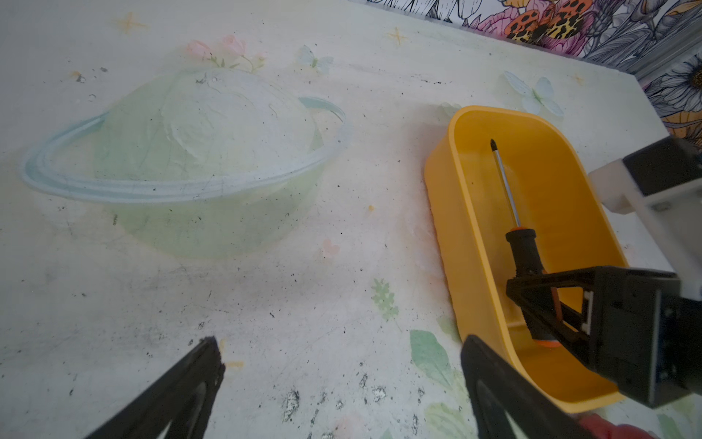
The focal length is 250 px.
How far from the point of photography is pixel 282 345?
0.635 feet

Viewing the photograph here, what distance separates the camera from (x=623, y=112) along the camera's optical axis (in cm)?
48.2

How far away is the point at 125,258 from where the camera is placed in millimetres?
185

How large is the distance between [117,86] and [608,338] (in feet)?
1.426

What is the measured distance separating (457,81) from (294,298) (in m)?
0.368

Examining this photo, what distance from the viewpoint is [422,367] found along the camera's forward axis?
0.215 meters

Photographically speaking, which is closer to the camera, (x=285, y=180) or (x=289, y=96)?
(x=285, y=180)

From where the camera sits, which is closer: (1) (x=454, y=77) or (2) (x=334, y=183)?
(2) (x=334, y=183)

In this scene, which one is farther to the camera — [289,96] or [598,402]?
[289,96]

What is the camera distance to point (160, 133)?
0.225 m

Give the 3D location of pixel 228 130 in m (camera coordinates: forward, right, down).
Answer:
(0.244, -0.115, -0.077)

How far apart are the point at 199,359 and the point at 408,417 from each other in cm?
19.0

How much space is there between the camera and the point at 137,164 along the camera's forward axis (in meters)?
0.210

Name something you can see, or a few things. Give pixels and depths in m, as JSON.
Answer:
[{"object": "yellow bin", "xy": [455, 212], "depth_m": 0.226}, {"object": "tabletop", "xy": [266, 284], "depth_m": 0.205}]

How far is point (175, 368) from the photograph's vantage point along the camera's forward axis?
7.7 centimetres

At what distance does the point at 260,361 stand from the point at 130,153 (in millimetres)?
197

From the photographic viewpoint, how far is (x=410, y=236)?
0.257 metres

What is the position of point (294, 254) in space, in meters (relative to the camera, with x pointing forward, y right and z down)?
(0.220, -0.044, 0.034)
